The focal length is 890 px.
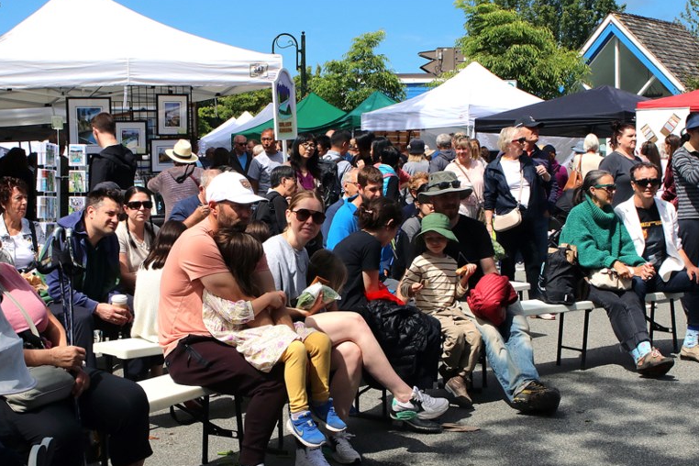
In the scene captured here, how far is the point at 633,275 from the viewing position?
6.96 meters

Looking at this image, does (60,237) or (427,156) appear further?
(427,156)

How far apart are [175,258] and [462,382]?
2382 millimetres

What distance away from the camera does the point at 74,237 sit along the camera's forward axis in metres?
5.47

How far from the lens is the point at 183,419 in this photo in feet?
18.9

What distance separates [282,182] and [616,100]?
8.34 meters

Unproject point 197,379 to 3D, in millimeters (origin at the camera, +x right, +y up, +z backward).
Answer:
(-767, -739, -4460)

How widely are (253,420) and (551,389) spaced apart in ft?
7.55

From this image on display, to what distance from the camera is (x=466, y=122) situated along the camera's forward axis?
16.8 m

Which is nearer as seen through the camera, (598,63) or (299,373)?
(299,373)

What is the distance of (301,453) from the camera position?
4.58m

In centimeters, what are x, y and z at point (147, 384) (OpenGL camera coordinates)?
(-106, -79, -461)

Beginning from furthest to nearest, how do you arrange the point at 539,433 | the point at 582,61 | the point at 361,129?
the point at 582,61, the point at 361,129, the point at 539,433

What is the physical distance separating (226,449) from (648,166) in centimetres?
416

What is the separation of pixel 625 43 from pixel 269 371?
23852mm

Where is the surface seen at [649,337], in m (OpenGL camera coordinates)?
(2.35, -0.82, -7.04)

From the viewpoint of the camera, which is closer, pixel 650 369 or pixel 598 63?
pixel 650 369

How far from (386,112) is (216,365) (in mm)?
13674

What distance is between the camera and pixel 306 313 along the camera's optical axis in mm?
4962

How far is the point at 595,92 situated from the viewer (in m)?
14.7

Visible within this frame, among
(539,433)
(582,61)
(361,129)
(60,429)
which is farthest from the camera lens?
(582,61)

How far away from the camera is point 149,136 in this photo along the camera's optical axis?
36.9 ft

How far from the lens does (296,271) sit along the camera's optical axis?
5371 millimetres
